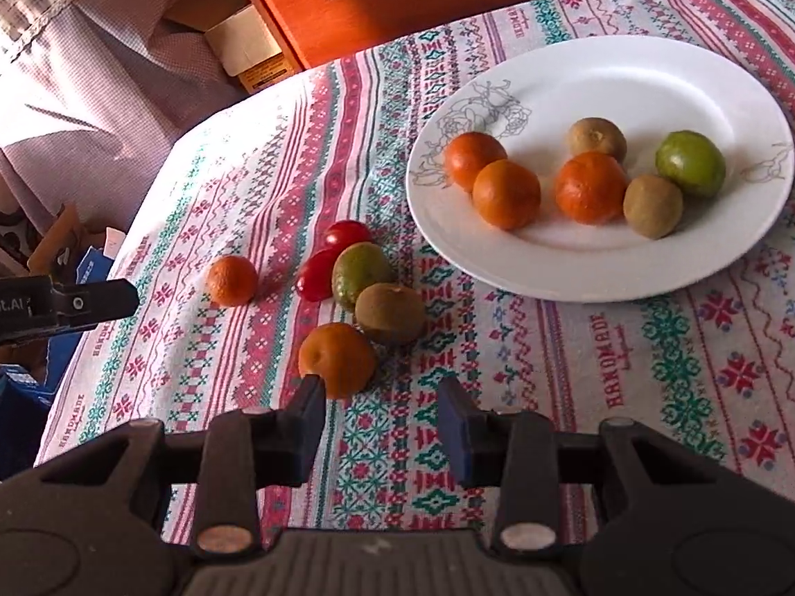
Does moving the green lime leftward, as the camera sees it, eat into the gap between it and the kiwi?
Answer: yes
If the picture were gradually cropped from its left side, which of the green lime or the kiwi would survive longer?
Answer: the green lime
